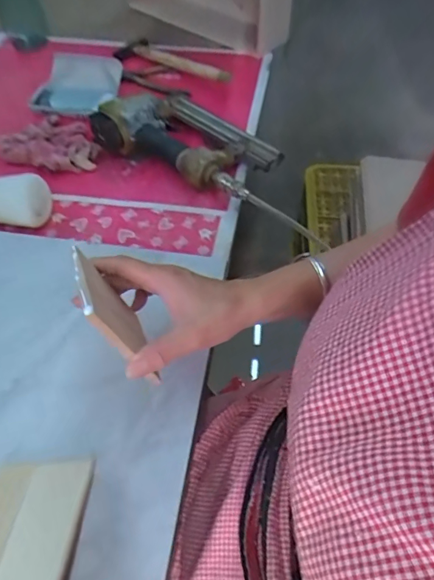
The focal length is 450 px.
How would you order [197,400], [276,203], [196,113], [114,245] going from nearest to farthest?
[197,400]
[114,245]
[196,113]
[276,203]

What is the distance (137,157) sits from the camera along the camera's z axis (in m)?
0.63

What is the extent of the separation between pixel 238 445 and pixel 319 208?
2.685ft

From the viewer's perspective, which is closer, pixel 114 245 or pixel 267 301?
pixel 267 301

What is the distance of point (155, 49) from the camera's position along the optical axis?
0.81 m

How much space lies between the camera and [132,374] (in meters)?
0.36

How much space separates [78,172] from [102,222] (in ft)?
0.36

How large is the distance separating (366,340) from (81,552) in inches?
11.66

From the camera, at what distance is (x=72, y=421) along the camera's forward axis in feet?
1.38

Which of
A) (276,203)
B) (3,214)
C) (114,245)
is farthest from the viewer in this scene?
(276,203)

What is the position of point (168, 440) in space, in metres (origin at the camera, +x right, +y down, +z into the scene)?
(-0.044, 0.137, 0.409)

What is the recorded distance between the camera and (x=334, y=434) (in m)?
0.23

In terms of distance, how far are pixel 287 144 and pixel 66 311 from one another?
4.689 feet

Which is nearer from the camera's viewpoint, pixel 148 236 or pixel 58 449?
pixel 58 449

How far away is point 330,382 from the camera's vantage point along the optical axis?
0.23 m

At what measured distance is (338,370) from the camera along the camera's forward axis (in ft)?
0.77

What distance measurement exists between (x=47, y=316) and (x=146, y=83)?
0.48 meters

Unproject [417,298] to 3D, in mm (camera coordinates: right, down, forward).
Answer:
(97, 4, 216)

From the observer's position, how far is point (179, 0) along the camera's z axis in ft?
2.46

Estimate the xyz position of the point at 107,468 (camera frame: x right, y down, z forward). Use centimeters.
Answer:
(-9.7, 15.8, 39.8)

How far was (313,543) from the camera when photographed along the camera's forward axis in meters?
0.22

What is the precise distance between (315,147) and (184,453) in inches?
66.70

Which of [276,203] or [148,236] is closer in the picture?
[148,236]
